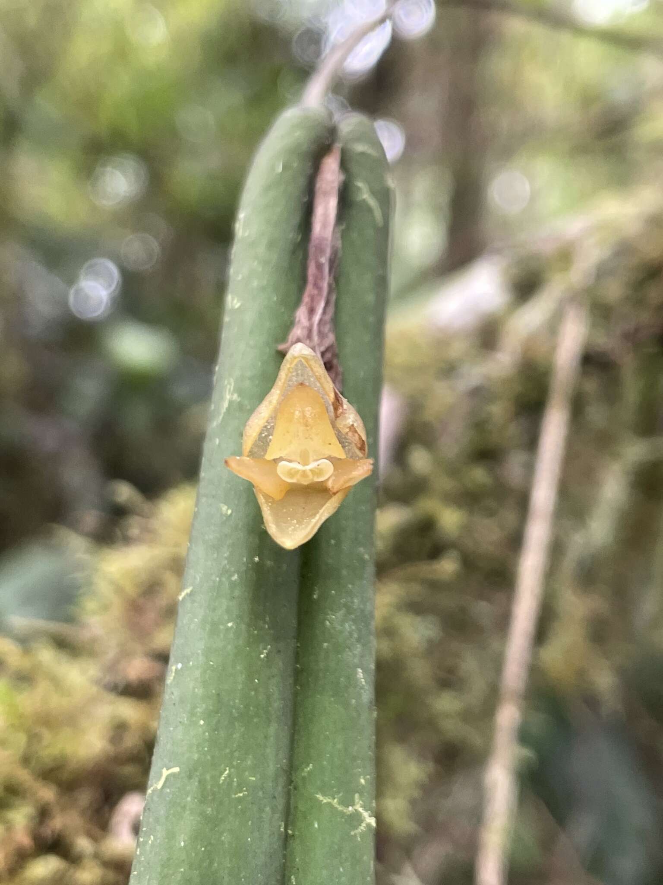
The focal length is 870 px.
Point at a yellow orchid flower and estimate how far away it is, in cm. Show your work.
Position in the image: (301, 449)
Edge pixels: (292, 548), (310, 349)
Size in the image = sqrt((310 - 292)**2 + (548 - 349)**2) = 200 px
Physical size ~ 1.0 cm
Depth = focal length * physical size / size in the image = 870 * 1.0 / 200 = 4.3 cm
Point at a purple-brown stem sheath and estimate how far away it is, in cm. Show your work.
Position in the image: (321, 271)
Edge pixels: (335, 145), (337, 388)
Size in the image = sqrt((337 - 335)**2 + (388 - 145)**2) = 243 px
Physical size ~ 1.5 cm
Depth = focal length * physical size / size in the image = 870 * 1.5 / 243 = 5.4 cm
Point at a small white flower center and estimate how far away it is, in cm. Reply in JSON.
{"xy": [305, 471], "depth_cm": 4.4}
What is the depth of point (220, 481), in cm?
5.1
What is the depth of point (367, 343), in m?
0.06
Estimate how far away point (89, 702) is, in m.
0.07
